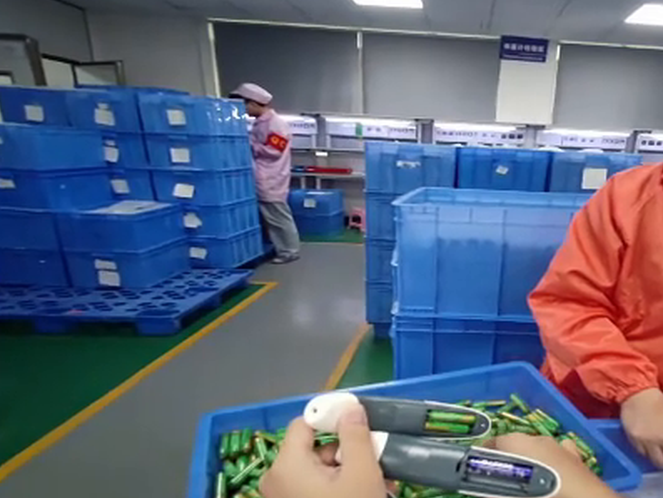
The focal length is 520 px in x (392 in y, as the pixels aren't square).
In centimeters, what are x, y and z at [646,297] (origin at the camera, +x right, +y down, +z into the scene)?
(42.2, 8.6, 62.4)

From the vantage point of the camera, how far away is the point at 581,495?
328 millimetres

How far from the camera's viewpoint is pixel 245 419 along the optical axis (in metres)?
0.60

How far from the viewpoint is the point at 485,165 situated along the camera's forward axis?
2.17 m

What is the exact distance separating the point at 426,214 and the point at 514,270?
213mm

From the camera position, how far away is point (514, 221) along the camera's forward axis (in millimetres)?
890

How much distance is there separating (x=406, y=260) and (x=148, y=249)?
2812 millimetres

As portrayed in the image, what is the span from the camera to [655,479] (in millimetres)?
561

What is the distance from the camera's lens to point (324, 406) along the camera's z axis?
39.0 cm

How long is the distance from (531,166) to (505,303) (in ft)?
4.59

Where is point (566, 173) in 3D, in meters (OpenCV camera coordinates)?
(0.950, -0.429, 2.009)

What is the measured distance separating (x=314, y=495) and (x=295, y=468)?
2.7 cm

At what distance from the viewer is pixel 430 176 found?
2175 millimetres

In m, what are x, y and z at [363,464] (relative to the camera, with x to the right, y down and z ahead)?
(0.022, 0.195, 0.361)

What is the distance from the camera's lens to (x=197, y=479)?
48.6 centimetres

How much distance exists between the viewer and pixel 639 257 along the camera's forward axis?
612 millimetres
